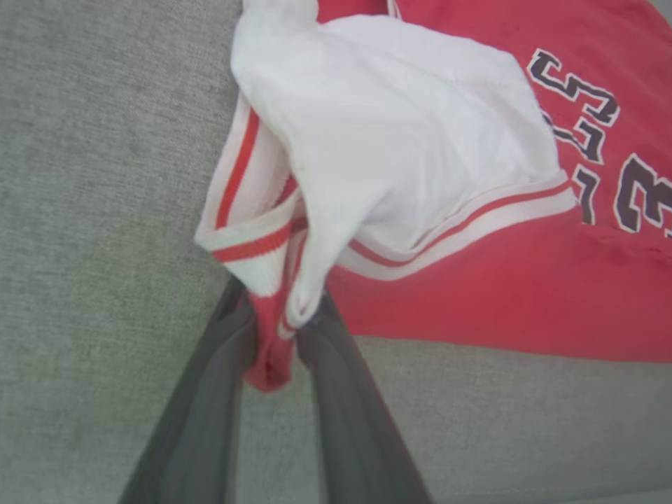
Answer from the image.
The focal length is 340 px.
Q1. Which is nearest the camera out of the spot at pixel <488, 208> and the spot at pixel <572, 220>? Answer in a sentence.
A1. Pretty sure it's the spot at pixel <488, 208>.

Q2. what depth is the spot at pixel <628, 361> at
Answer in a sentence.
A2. It's about 8.1 in away.

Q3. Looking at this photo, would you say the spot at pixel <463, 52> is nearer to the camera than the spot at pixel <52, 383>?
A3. No.

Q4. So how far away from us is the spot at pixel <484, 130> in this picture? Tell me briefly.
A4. About 5.5 in.

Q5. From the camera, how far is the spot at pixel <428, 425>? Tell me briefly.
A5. Roughly 5.9 in from the viewpoint.

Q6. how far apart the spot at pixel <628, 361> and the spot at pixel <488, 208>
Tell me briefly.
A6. About 5.5 in.

